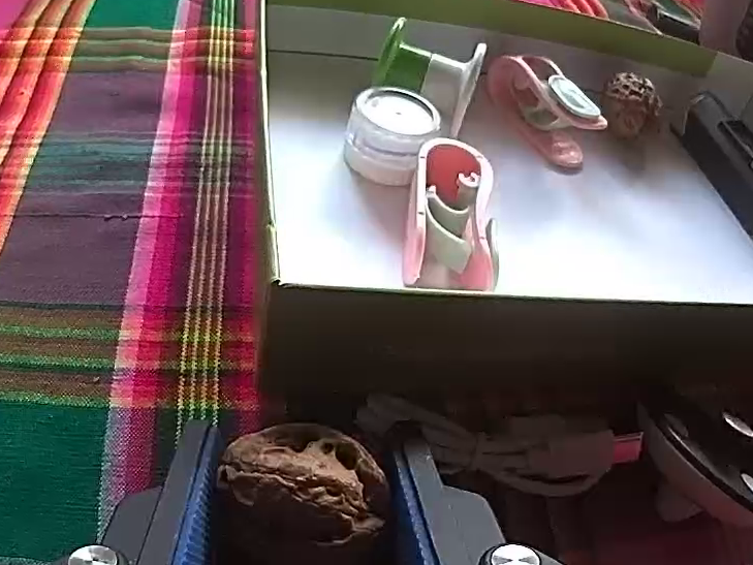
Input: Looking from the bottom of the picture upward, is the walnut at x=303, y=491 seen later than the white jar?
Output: No.
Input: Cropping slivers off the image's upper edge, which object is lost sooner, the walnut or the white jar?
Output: The white jar.
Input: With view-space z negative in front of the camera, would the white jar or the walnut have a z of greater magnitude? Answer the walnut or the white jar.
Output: The white jar.
